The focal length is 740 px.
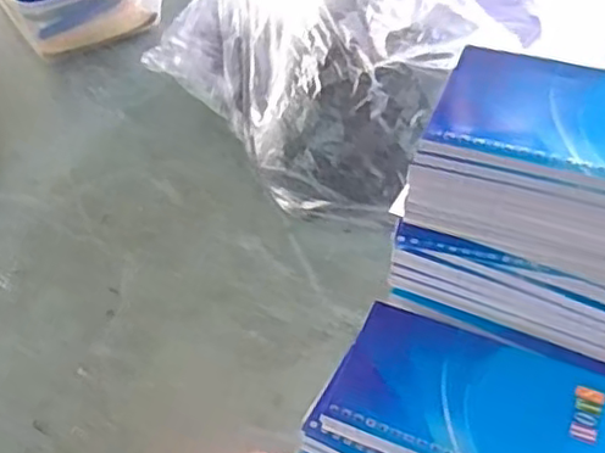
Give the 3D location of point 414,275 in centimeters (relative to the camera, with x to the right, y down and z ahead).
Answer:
(6.3, 2.9, 43.4)

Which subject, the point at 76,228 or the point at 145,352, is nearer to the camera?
the point at 145,352

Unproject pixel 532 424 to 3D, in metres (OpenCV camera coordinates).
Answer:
(0.111, 0.097, 0.375)

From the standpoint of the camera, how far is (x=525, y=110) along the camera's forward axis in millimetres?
363

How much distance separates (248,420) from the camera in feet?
1.461

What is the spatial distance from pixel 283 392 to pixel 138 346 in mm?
104

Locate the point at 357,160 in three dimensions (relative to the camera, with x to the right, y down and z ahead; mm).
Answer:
(38, -47, 536)

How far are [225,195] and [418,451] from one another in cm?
28.6

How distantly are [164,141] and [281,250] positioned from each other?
0.558 feet

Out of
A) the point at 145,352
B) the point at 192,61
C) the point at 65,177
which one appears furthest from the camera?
the point at 192,61

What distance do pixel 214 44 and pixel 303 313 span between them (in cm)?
29.2

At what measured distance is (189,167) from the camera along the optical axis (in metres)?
0.615

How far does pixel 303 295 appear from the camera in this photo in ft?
1.697

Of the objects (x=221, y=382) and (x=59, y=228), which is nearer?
(x=221, y=382)

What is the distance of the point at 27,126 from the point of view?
2.178 ft

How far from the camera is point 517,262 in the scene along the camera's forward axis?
1.265 feet

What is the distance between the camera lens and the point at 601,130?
13.89 inches

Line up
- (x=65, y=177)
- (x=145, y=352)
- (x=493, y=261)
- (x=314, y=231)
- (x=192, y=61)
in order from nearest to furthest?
(x=493, y=261) → (x=145, y=352) → (x=314, y=231) → (x=65, y=177) → (x=192, y=61)

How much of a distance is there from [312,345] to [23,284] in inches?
8.58

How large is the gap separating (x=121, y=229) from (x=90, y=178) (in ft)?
0.231

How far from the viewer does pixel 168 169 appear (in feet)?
2.018

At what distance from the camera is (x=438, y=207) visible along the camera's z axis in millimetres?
382
